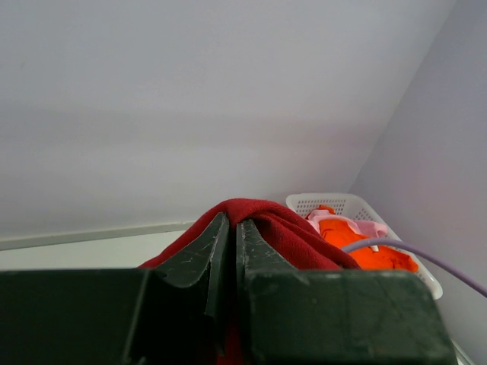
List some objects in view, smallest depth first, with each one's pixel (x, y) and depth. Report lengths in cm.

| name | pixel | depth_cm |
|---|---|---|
| orange cloth | [337, 233] | 73.9 |
| pink cloth | [371, 229] | 78.2 |
| white plastic basket | [354, 207] | 87.1 |

